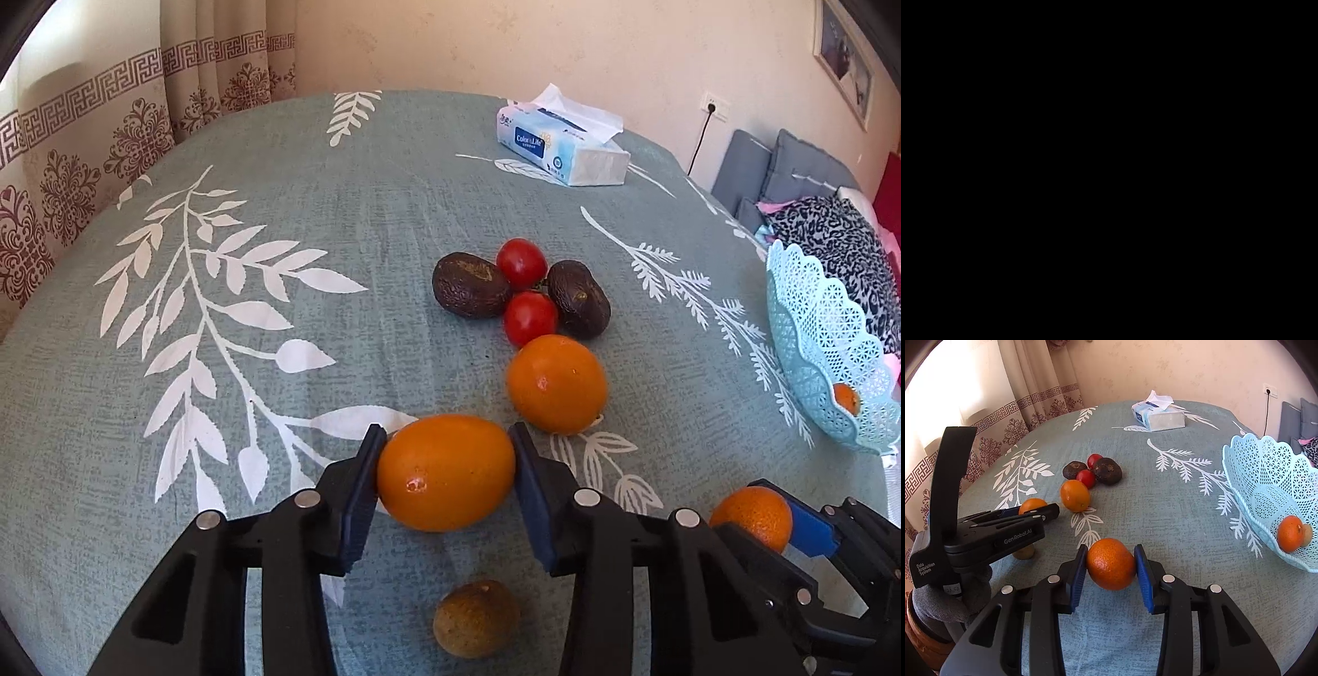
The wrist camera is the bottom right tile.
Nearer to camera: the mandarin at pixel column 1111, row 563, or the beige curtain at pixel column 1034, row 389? It looks like the mandarin is nearer.
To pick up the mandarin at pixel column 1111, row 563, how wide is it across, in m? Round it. My estimate is 0.03m.
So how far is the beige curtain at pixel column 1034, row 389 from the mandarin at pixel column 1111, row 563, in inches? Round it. Approximately 32in.
